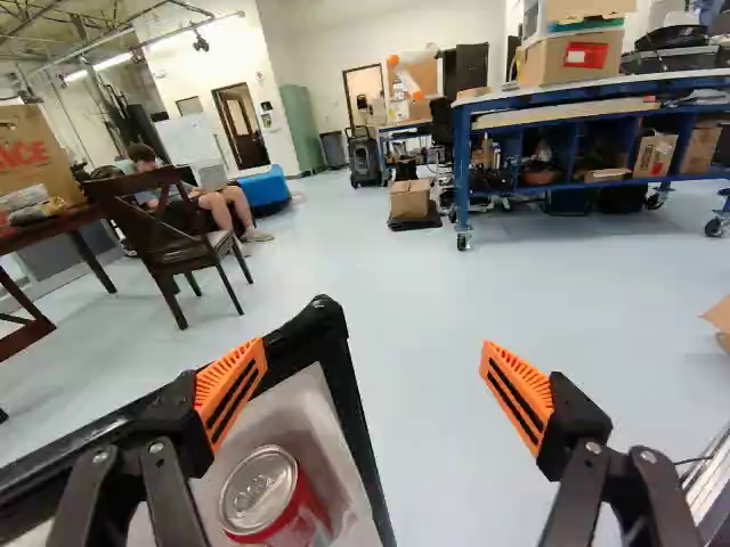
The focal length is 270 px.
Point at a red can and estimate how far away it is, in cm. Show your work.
Location: (269, 507)
Edge pixels: (220, 496), (315, 496)
Span in pixels = 315 - 220 = 95 px
Actual span ≈ 6.3 cm
Distance from the camera = focal length × actual span / span in pixels = 270 × 6.3 / 95 = 17.9 cm
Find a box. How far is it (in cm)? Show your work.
Location: (408, 194)
Edge pixels: (390, 198), (428, 198)
Span in pixels = 428 - 390 = 38 px
Actual span ≈ 38.1 cm
Distance from the camera = focal length × actual span / span in pixels = 270 × 38.1 / 38 = 270.7 cm
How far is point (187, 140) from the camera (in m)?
6.078
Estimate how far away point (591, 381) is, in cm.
104.0
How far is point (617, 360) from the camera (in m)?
1.096
